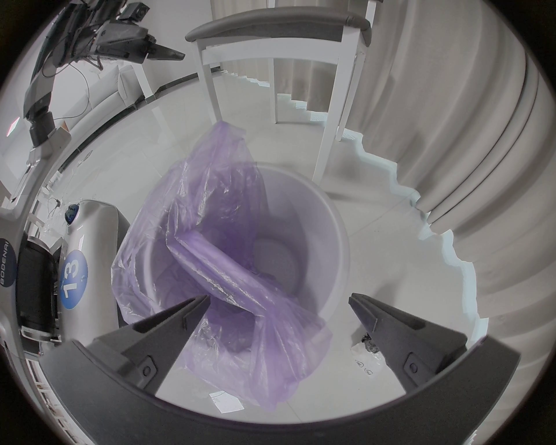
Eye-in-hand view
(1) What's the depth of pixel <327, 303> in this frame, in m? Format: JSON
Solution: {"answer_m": 0.118}
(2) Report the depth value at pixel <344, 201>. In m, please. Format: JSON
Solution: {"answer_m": 0.461}
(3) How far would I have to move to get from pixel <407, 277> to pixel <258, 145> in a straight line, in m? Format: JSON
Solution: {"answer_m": 0.723}
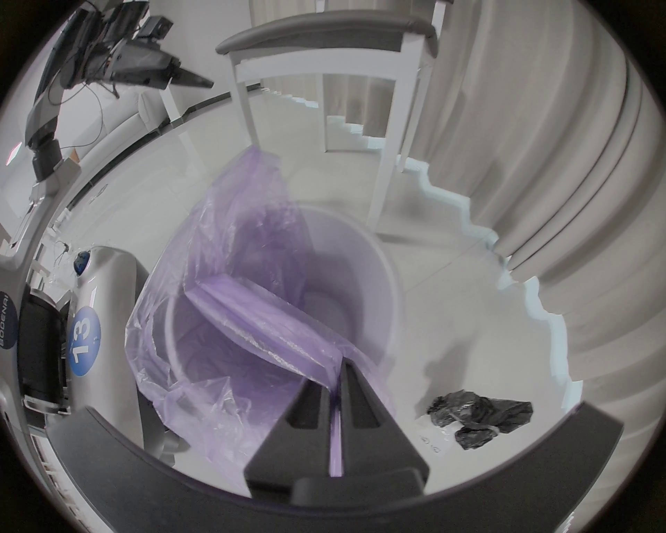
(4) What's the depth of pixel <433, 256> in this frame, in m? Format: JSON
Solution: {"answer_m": 0.448}
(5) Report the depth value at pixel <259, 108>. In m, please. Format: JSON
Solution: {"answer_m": 1.171}
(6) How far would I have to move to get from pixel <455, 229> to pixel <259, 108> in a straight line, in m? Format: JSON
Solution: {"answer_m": 1.732}
